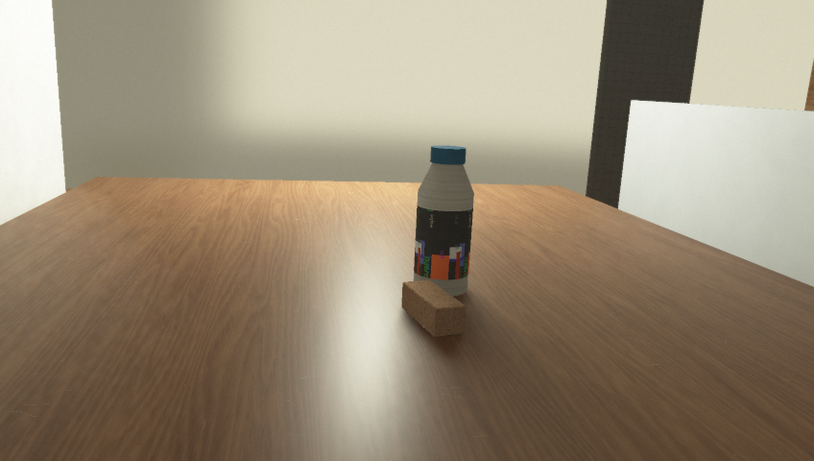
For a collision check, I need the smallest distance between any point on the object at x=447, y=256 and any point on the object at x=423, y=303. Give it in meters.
0.026

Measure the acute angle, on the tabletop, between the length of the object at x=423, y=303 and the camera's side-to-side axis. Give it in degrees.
68

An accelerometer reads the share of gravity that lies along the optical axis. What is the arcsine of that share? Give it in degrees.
13

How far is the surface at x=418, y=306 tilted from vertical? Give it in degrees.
0

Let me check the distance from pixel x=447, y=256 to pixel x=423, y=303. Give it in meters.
0.079

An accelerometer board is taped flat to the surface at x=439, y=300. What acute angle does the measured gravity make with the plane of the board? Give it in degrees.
90

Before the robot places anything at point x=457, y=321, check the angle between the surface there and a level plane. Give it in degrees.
90

